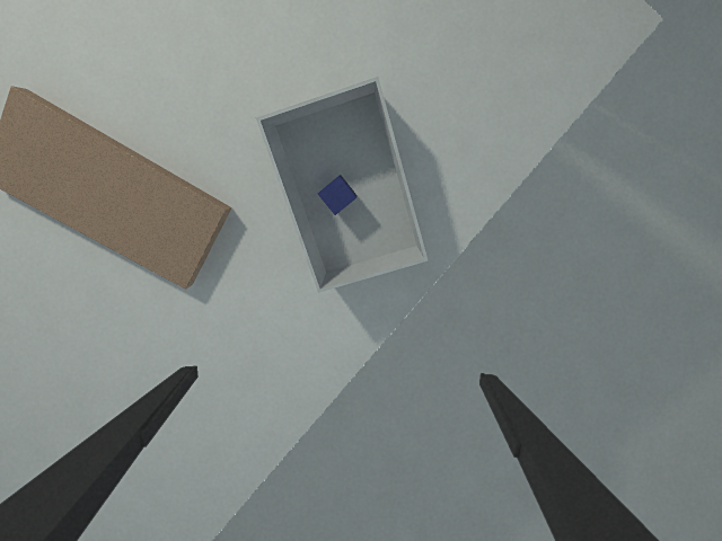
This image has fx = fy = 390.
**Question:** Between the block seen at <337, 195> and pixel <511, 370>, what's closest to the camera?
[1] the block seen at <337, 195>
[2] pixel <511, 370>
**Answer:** [1] the block seen at <337, 195>

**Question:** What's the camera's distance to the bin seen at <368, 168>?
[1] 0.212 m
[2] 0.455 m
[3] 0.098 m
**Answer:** [2] 0.455 m

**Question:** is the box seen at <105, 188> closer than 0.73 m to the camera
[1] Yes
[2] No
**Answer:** [1] Yes

